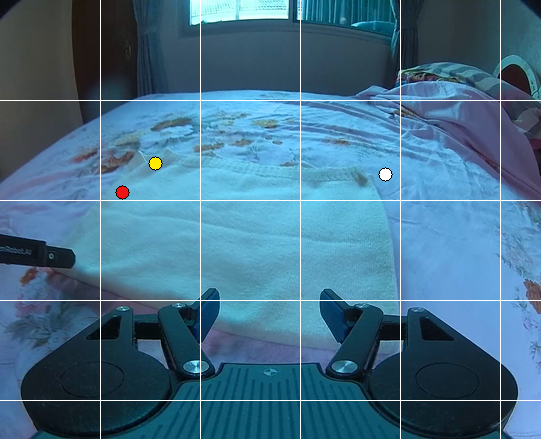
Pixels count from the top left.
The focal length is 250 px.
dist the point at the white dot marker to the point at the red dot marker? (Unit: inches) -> The point at the red dot marker lies at a distance from the point at the white dot marker of about 16.3 inches.
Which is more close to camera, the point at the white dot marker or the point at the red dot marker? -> Between the point at the white dot marker and the point at the red dot marker, the one that comes first in depth is the point at the red dot marker.
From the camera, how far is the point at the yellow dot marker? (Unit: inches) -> From the lens, the point at the yellow dot marker is about 15.3 inches away.
